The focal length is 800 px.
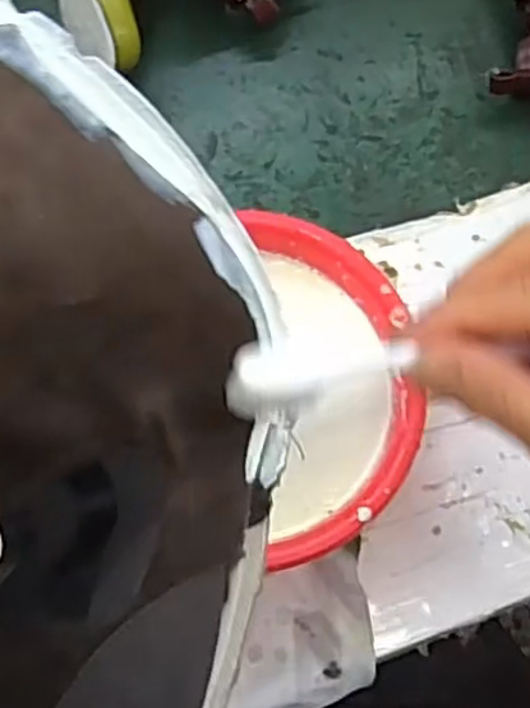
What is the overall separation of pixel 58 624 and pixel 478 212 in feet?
1.29

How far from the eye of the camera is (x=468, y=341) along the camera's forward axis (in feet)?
0.86

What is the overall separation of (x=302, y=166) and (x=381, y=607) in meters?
0.31

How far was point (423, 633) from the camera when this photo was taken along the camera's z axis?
0.45 metres

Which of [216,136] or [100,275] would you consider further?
[216,136]

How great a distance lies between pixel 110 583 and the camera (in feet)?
0.88

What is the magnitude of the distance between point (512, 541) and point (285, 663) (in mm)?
148

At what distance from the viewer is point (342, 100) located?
24.28 inches

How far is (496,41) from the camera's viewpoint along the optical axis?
2.096 ft

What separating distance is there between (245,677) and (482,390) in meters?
0.26

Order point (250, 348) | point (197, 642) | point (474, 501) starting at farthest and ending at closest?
point (474, 501) > point (250, 348) > point (197, 642)

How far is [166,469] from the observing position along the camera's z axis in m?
0.27

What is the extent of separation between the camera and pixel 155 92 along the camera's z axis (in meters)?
0.62

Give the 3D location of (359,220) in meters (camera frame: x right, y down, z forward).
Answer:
(0.069, -0.098, 0.579)

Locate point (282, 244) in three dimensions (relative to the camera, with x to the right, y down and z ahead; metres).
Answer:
(0.010, -0.064, 0.465)

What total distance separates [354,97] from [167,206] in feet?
1.40

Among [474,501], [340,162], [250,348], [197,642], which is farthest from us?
[340,162]

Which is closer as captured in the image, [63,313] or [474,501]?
[63,313]

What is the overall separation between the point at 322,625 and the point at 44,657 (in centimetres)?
22.0

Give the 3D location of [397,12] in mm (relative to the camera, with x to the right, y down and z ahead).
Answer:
(113, -289, 656)

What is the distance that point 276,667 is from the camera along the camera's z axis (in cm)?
44.2

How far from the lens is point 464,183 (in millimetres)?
593
